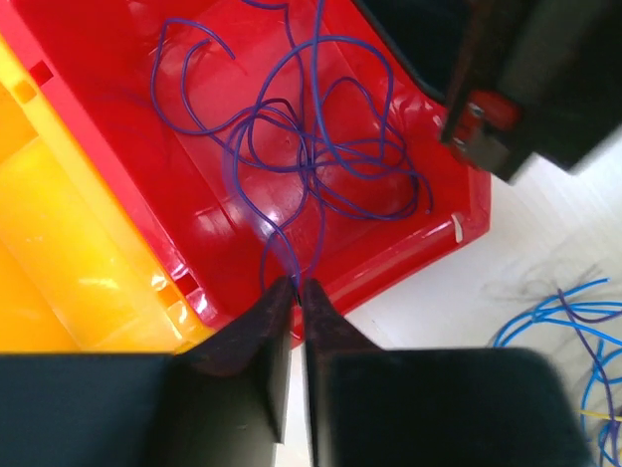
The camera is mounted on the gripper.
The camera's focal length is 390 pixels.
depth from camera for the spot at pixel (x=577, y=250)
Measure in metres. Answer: 0.208 metres
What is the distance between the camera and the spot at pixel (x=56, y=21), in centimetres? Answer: 14.4 centimetres
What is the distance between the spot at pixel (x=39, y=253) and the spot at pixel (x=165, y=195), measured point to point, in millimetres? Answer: 123 millimetres
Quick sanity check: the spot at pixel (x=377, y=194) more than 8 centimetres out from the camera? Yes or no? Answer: yes
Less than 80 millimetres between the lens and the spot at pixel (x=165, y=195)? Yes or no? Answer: no
